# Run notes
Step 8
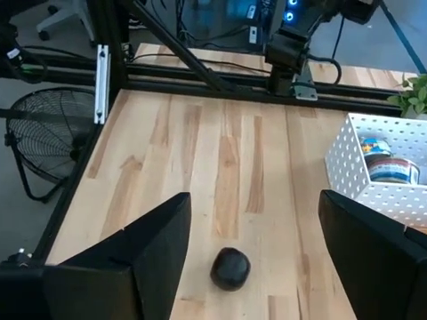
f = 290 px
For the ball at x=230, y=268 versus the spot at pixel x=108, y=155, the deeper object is the spot at pixel x=108, y=155.
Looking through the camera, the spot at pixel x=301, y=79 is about 67.3 cm away.
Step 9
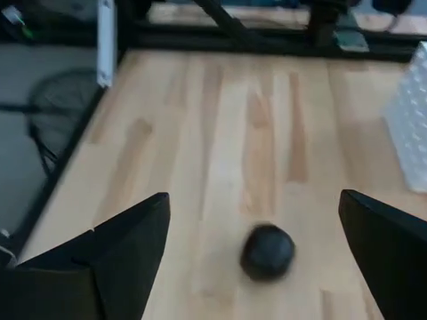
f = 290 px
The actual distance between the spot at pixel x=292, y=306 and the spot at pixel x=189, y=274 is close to 10.7 cm.
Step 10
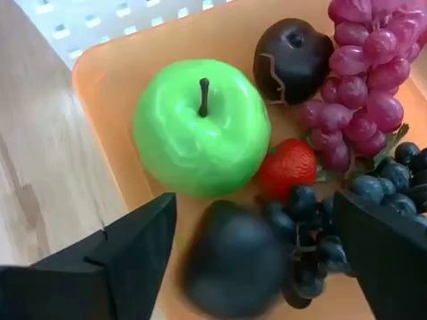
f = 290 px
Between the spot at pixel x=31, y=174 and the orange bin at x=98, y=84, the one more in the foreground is the orange bin at x=98, y=84.
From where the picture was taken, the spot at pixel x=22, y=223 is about 20.1 cm away.
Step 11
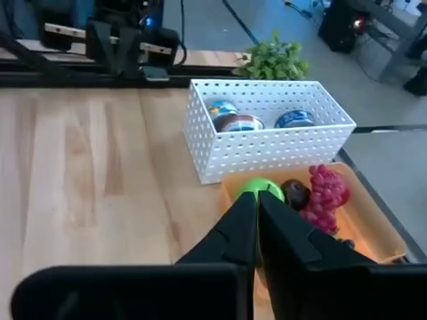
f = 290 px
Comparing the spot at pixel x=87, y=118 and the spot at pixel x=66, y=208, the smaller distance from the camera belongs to the spot at pixel x=66, y=208.
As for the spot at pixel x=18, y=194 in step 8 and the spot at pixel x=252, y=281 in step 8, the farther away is the spot at pixel x=18, y=194 in step 8.
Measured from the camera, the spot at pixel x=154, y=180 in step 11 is 49.6 cm away.
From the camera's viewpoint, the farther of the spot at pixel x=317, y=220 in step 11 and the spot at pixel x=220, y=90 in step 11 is the spot at pixel x=220, y=90 in step 11.
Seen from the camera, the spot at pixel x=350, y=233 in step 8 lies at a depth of 8.3 cm.
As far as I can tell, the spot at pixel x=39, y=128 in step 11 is 52.4 cm from the camera.
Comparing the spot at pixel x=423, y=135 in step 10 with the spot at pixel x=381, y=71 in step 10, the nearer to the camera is the spot at pixel x=381, y=71 in step 10.
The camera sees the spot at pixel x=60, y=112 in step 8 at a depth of 109.9 cm.
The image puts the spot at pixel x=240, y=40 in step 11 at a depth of 300.7 cm.
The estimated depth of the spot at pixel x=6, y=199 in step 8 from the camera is 142.1 cm.
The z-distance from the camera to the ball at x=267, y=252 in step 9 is 26.9 cm.
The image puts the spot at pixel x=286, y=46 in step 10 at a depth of 17.5 cm.
